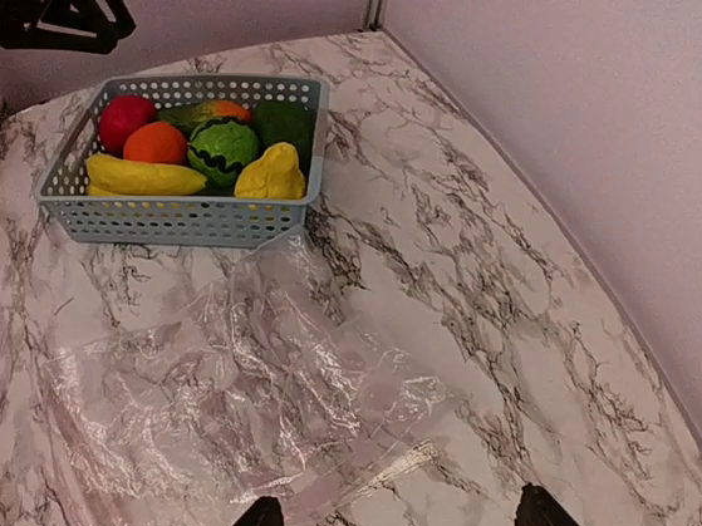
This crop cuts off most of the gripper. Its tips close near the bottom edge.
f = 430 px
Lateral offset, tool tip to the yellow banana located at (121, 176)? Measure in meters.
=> 0.272 left
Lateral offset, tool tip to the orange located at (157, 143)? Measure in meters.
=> 0.247 left
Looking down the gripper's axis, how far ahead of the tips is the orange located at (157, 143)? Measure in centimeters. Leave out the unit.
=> 36.5
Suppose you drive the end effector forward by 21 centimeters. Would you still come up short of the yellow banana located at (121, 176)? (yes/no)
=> yes
